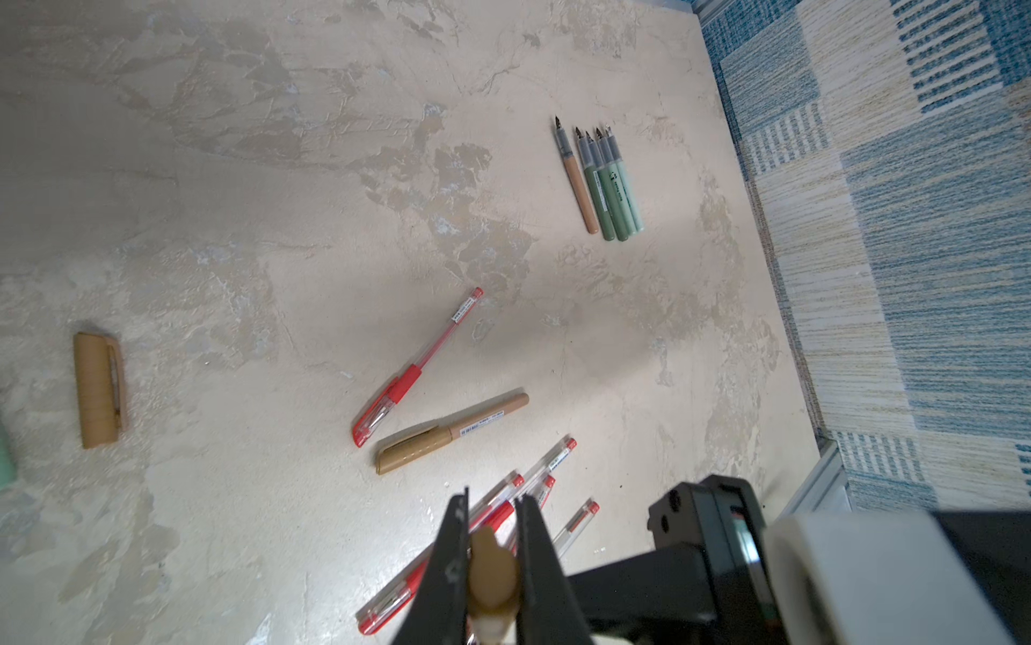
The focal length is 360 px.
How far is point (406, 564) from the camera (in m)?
0.266
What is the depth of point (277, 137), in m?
0.262
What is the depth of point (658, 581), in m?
0.118
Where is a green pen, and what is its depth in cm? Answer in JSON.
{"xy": [585, 149], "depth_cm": 40.5}
